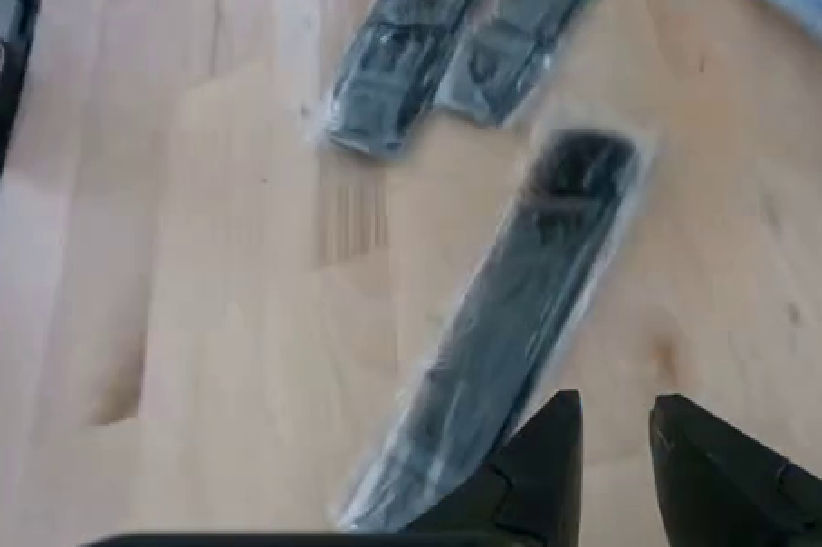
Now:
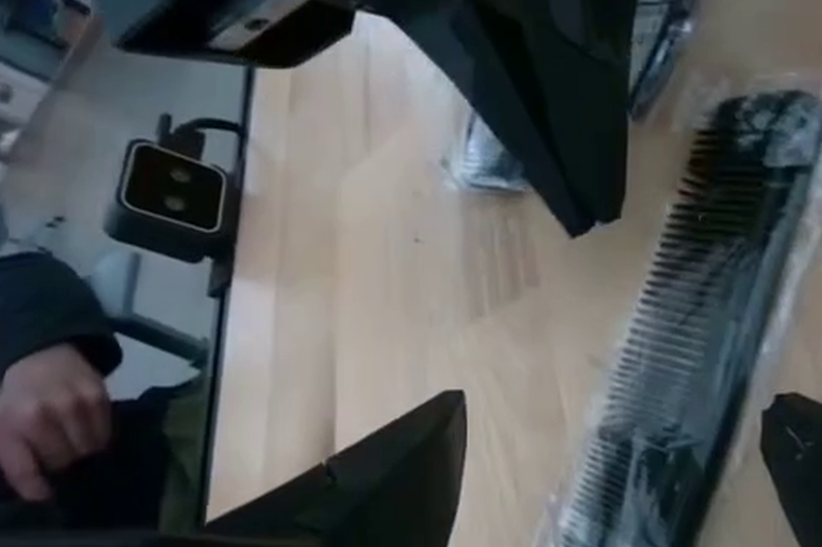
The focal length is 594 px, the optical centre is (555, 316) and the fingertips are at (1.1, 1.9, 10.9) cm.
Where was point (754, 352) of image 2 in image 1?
[558, 327]
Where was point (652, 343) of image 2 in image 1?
[482, 310]
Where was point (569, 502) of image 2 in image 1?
[395, 430]
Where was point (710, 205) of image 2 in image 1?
[544, 210]
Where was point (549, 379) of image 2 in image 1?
[388, 328]
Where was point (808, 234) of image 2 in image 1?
[610, 247]
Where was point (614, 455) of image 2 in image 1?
[439, 395]
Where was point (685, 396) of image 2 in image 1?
[502, 355]
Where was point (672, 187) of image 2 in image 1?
[518, 189]
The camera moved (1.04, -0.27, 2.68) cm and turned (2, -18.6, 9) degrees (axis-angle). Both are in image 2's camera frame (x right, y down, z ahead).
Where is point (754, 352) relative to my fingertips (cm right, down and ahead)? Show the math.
In image 1: (558, 327)
Lens distortion: small
With the camera's turn undone = (558, 327) rotated by (-2, 18.6, -9) degrees = (761, 333)
Disparity in y = 333 - 352 = -19 px
Pixels from centre = 333 - 316 = 17 px
Depth = (focal length * move down - pixels from centre * move ahead) / disparity = (594 * (-0.27) - 17 * 2.68) / (-19) = (-160.38 - 45.56) / (-19) = -205.94 / (-19) = 10.8 cm
Right of the camera = (x - centre x) * depth / focal length = (754 - 555) * 10.8 / 594 = 3.6 cm
Down from the camera = (y - centre y) * depth / focal length = (352 - 316) * 10.8 / 594 = 0.7 cm
Offset = (right, down, depth) - fingertips = (3.6, 0.7, 10.8) - (1.1, 1.9, 10.9) = (2.5, -1.2, -0.1) cm
Would closing now pinch that exact spot? maybe
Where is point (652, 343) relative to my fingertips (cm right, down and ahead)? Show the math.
In image 1: (482, 310)
Lens distortion: small
With the camera's turn undone = (482, 310) rotated by (-2, 18.6, -9) degrees = (678, 327)
Disparity in x = 678 - 652 = 26 px
Pixels from centre = 678 - 555 = 123 px
Depth = (focal length * move right - pixels from centre * move ahead) / disparity = (594 * 1.04 - 123 * 2.68) / 26 = (617.76 - 329.64) / 26 = 288.12 / 26 = 11.1 cm
Right of the camera = (x - centre x) * depth / focal length = (652 - 555) * 11.1 / 594 = 1.8 cm
Down from the camera = (y - centre y) * depth / focal length = (343 - 316) * 11.1 / 594 = 0.5 cm
Offset = (right, down, depth) - fingertips = (1.8, 0.5, 11.1) - (1.1, 1.9, 10.9) = (0.7, -1.4, 0.2) cm
Would closing now pinch that exact spot? maybe
